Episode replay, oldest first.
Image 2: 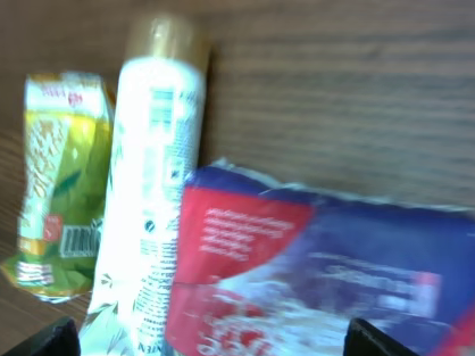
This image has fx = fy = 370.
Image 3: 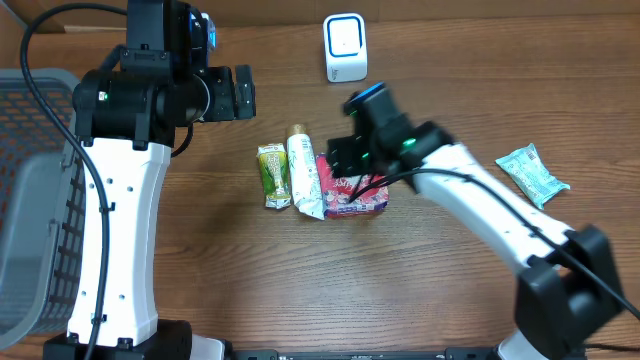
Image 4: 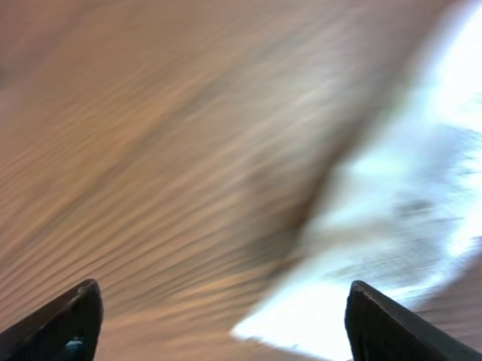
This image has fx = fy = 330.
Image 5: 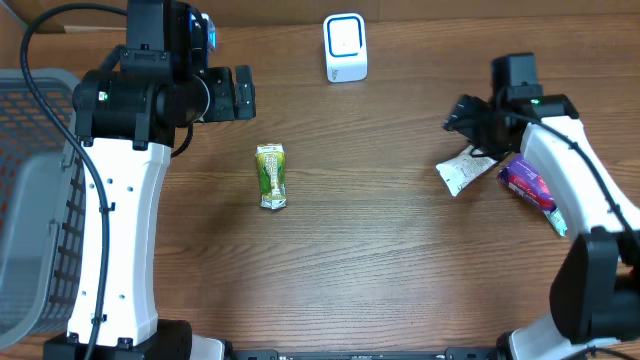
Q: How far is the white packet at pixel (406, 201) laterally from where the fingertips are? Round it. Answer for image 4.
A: Right by 10 cm.
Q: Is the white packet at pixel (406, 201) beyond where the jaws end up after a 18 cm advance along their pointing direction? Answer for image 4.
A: No.
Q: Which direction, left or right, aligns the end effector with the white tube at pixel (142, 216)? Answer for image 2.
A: Left.
